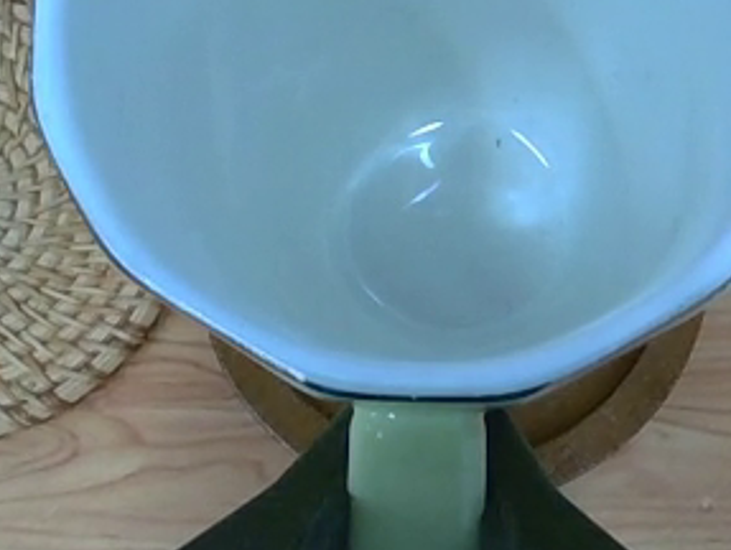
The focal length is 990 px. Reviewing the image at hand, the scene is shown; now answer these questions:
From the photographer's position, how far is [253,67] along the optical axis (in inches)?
5.33

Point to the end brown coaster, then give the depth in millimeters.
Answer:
(643, 401), 200 millimeters

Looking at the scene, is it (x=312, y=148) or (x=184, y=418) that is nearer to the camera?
(x=312, y=148)

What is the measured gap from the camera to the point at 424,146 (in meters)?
0.153

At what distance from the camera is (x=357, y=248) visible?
0.151 m

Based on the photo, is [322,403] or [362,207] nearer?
[362,207]

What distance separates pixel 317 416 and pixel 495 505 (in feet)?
0.344

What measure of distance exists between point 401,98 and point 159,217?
0.055 meters

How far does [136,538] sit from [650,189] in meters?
0.142

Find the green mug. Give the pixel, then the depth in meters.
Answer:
(429, 34), 0.144 meters

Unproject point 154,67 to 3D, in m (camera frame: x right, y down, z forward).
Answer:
(-0.024, -0.024, 0.118)

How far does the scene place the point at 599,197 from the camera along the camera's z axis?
137 millimetres

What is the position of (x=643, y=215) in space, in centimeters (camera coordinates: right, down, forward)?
(3.6, -0.8, 12.7)

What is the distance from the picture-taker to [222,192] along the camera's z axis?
13.1 cm

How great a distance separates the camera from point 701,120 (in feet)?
0.373

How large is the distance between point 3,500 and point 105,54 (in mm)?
143

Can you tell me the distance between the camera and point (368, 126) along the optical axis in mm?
151

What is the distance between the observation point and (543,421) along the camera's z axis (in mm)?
200

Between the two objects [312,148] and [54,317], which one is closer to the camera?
[312,148]
